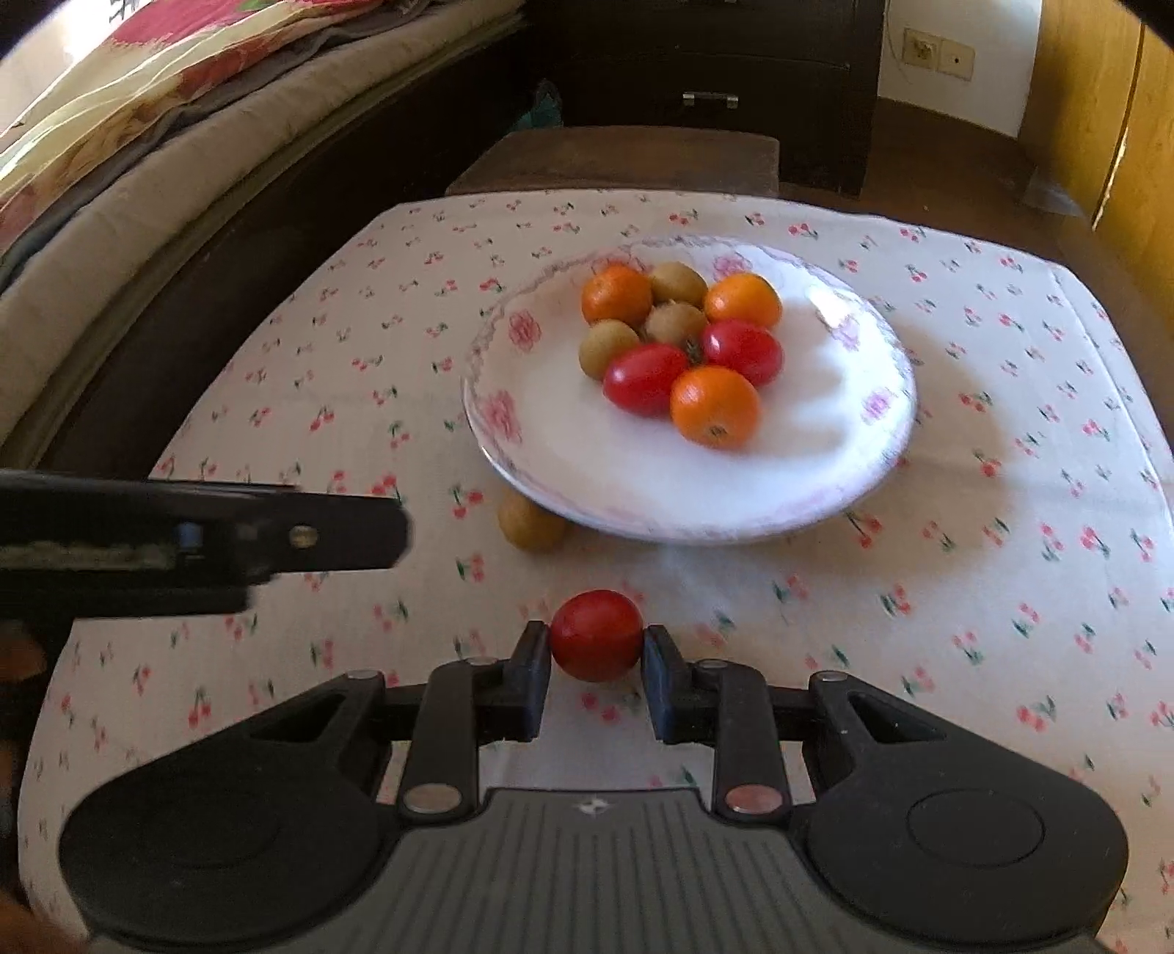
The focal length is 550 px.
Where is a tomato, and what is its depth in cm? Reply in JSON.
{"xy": [596, 630], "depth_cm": 13.5}
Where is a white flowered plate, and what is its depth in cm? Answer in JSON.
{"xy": [837, 412], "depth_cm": 21.2}
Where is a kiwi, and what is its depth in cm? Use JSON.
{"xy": [674, 282], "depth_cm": 23.9}
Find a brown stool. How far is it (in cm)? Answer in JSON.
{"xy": [569, 157], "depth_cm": 40.9}
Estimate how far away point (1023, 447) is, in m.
0.20
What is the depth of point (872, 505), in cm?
19.7
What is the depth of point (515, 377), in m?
0.23
